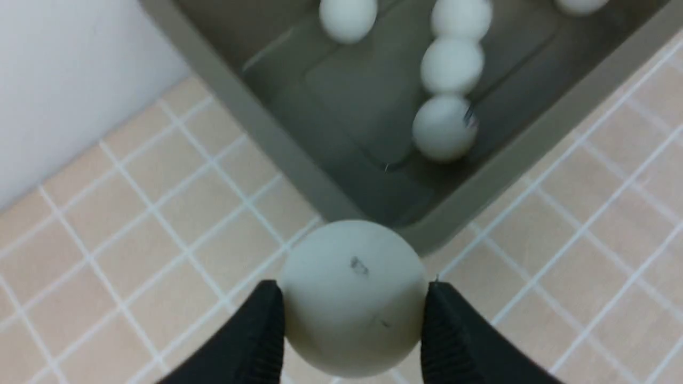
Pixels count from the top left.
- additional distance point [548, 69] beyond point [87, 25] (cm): 6.9
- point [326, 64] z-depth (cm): 36.1
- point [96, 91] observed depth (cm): 31.8
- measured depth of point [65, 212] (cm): 32.6
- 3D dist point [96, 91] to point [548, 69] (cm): 31.3
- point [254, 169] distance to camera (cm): 33.2
